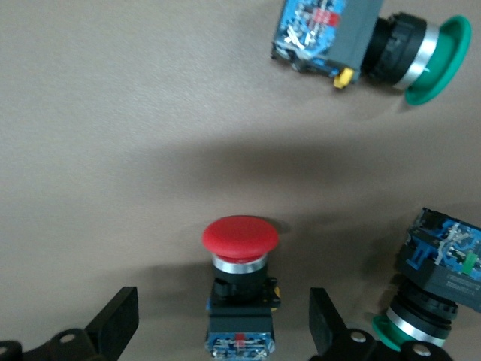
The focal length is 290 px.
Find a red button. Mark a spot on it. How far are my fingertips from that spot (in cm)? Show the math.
Where the fingertips would meet: pixel (224, 293), depth ≈ 16.4 cm
Red button: pixel (239, 238), depth ≈ 15.1 cm
Ahead = object depth - fingertip depth = 15.1 - 16.4 = -1.3 cm
Right of the fingertips ≈ 0.9 cm
Down from the fingertips ≈ -3.4 cm
Distance = √(ahead² + right² + down²) = √((-1.3)² + 0.9² + (-3.4)²) = 3.7 cm
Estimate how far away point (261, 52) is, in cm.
15.1
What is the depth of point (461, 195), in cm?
16.6
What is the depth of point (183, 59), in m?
0.15
